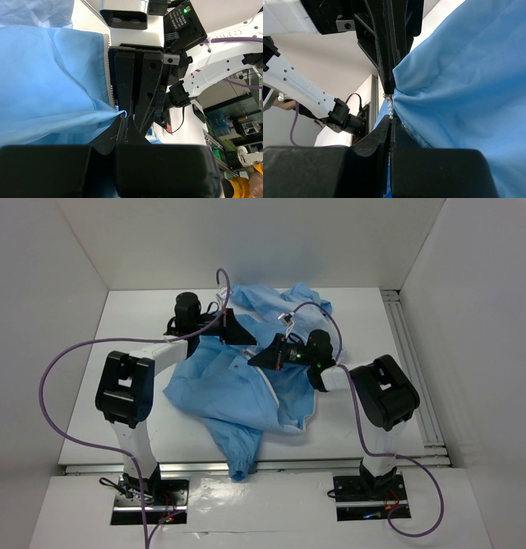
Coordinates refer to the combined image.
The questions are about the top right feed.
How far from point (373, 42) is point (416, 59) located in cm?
6.2

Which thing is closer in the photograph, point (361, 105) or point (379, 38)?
point (379, 38)

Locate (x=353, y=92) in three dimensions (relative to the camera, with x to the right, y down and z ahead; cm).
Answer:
(-23.6, -2.5, 84.7)

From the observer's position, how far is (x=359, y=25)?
14.1cm

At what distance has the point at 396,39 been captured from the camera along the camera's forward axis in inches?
3.78

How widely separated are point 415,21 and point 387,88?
0.288 feet

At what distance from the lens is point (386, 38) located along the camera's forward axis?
3.77 inches

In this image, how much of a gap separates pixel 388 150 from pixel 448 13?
544mm

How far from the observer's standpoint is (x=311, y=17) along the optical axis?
0.718 feet

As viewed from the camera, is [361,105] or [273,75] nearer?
[273,75]

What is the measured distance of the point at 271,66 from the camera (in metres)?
0.340

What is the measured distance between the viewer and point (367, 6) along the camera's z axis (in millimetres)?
97

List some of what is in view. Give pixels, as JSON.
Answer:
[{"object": "white zipper edging", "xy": [391, 111]}]

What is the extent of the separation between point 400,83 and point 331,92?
32.16 inches

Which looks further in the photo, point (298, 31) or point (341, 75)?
point (341, 75)

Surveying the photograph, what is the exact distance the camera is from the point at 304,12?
21.3cm

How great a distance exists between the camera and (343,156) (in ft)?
0.106

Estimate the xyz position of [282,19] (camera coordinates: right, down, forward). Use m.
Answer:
(-0.169, -0.113, 0.233)
